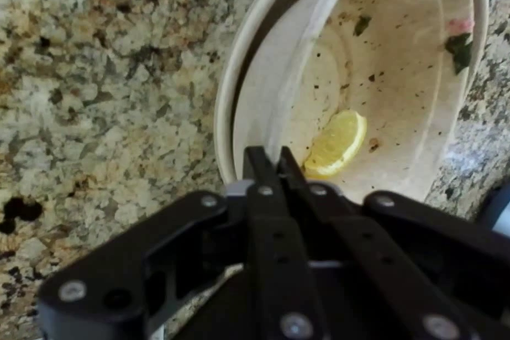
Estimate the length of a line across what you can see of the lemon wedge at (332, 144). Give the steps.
Actual span ≈ 3.0 cm
Opposite edges: (319, 133), (351, 160)
Apparent span = √((351 − 319)² + (160 − 133)²) = 42 px
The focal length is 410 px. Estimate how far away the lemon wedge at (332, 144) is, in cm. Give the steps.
Distance from the camera = focal length × actual span ÷ apparent span = 410 × 3.0 ÷ 42 = 29.3 cm
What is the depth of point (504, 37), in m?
0.38
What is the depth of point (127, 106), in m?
0.25
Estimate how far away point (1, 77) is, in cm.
21.2
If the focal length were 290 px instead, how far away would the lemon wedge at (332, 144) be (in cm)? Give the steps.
Distance from the camera = focal length × actual span ÷ apparent span = 290 × 3.0 ÷ 42 = 20.7 cm
